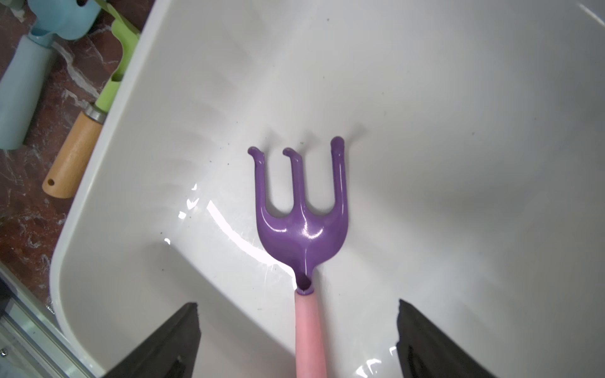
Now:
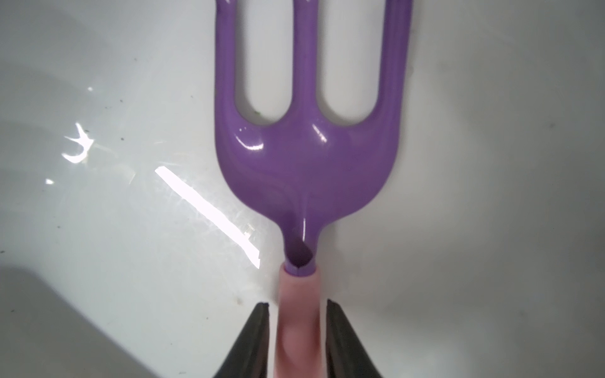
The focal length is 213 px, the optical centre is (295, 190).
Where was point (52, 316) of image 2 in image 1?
[185, 269]
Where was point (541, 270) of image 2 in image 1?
[482, 221]
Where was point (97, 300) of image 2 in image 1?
[209, 260]
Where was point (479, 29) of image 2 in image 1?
[415, 87]
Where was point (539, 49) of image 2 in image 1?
[450, 94]
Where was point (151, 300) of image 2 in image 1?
[240, 257]
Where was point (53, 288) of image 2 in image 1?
[185, 253]
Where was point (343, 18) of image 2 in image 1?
[341, 90]
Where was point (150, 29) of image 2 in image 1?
[244, 107]
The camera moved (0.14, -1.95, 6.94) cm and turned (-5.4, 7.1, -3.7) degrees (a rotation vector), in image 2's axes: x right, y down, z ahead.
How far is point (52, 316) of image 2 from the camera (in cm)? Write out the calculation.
Same point in image 1: (185, 269)
Lens distortion: small, but non-square pixels can throw off triangulation
Depth ≈ 10.8 cm
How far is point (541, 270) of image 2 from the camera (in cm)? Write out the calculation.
Same point in image 1: (482, 221)
Lens distortion: small
Corrected for the turn = (482, 221) rotated by (5.4, -7.1, 3.7) degrees = (437, 209)
Disparity in x = 437 − 541 = -104 px
Pixels from centre = 437 − 295 = 142 px
Depth = (focal length × move right − pixels from centre × move ahead) / disparity = (213 × 0.14 − 142 × 6.94) / (-104) = (29.82 − 985.48) / (-104) = -955.66 / (-104) = 9.2 cm
